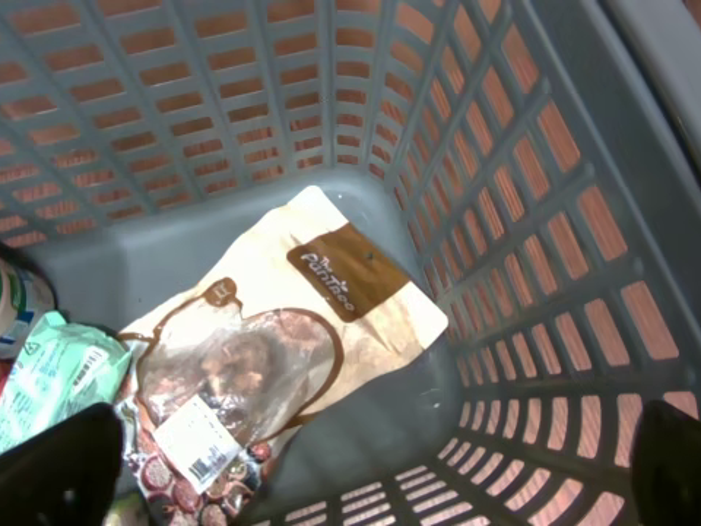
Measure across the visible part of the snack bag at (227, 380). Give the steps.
True size ≈ 21.2 cm
Edges: (130, 465), (377, 250)
Size in the image = √((377 - 130)² + (465 - 250)²) = 327 px
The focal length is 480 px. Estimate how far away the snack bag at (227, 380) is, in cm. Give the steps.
Depth = focal length · true size / size in the image = 480 · 21.2 / 327 = 31.1 cm
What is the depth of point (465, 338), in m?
0.299
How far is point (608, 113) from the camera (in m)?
0.137
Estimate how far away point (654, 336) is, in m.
0.142
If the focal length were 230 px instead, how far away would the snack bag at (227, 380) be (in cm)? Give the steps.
Depth = focal length · true size / size in the image = 230 · 21.2 / 327 = 14.9 cm
